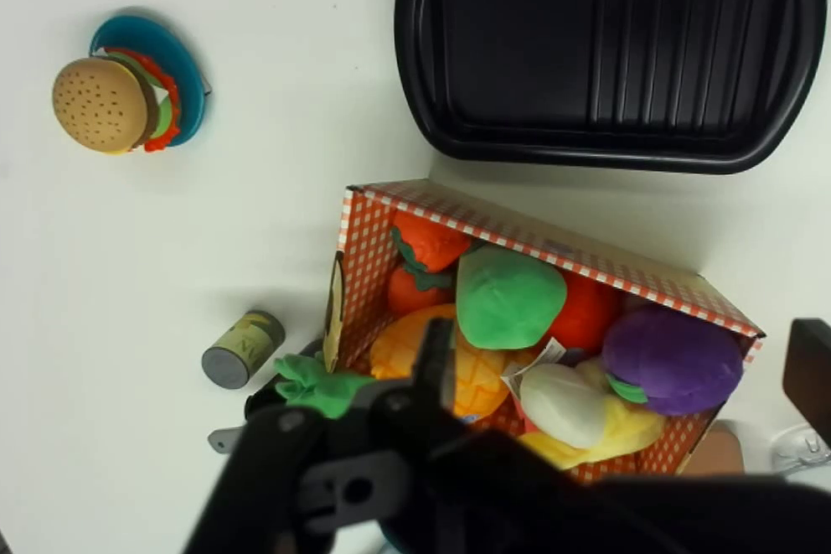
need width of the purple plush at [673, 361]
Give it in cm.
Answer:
About 8.2 cm
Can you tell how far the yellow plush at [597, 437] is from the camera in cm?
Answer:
About 38.6 cm
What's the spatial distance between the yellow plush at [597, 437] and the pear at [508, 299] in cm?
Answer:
About 11.0 cm
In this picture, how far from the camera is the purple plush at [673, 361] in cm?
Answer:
About 36.1 cm
